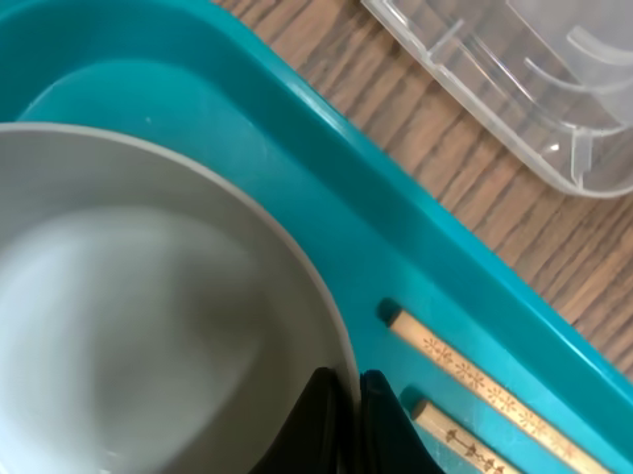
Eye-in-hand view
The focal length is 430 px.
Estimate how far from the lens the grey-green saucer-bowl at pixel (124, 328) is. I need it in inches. The grey-green saucer-bowl at pixel (124, 328) sits about 4.7 in away.
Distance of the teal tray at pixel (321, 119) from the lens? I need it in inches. Looks like 4.3 in.
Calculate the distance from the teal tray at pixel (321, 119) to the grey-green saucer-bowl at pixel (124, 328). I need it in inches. Somewhere around 3.0 in.
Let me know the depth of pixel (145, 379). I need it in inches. 4.7 in or so.
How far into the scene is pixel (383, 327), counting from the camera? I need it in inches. Pixel (383, 327) sits about 5.1 in away.
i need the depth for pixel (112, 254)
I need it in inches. 4.5 in or so.
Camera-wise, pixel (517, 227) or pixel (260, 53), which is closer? The closer one is pixel (260, 53).
